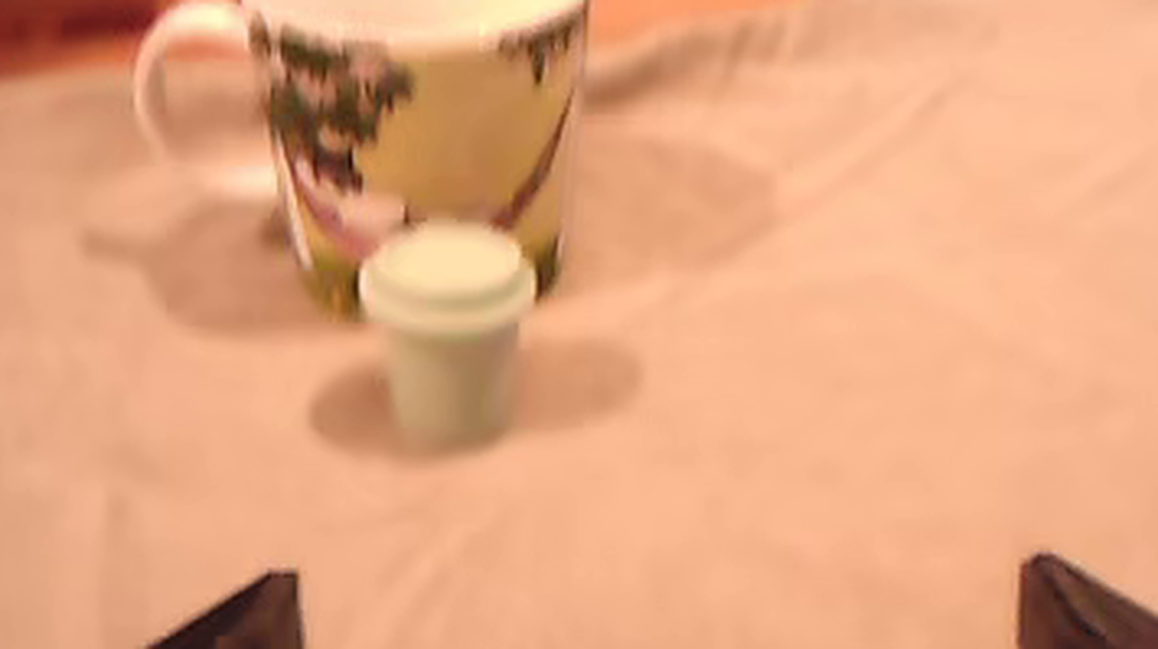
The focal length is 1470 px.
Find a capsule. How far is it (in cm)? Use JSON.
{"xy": [448, 331], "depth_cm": 29.5}
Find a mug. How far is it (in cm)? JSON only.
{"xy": [415, 92], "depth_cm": 32.0}
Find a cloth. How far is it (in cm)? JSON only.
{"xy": [1107, 370], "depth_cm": 34.9}
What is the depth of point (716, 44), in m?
0.48
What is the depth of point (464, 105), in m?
0.33
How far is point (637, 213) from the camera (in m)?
0.41
